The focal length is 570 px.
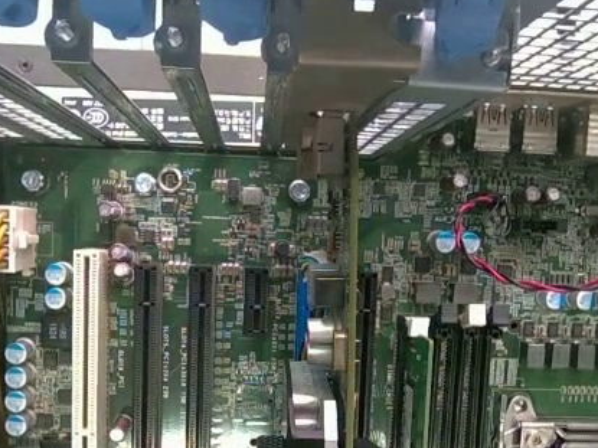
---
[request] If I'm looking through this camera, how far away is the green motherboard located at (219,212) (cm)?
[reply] 21.8
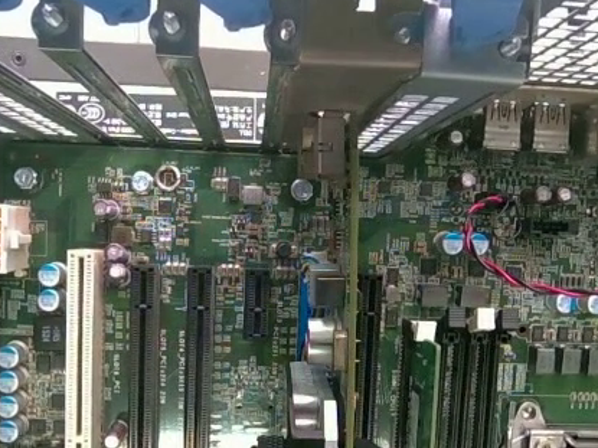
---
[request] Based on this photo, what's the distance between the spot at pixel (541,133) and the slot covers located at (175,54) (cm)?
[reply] 14.7
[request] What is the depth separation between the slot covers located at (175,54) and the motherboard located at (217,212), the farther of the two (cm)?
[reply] 10.7
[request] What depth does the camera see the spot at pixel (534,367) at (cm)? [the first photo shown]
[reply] 22.6
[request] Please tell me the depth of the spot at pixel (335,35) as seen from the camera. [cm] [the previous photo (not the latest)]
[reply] 11.1
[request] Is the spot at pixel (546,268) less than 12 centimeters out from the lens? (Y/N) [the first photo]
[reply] N
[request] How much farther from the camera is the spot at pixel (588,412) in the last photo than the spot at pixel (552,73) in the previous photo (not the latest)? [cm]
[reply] 4.6
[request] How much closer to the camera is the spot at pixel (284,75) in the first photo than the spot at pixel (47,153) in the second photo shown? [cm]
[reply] 9.1
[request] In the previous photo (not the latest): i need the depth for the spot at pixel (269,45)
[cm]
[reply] 11.1
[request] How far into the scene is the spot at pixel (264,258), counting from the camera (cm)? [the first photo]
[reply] 21.9
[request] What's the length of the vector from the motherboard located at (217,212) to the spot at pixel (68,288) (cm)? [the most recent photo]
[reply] 5.9
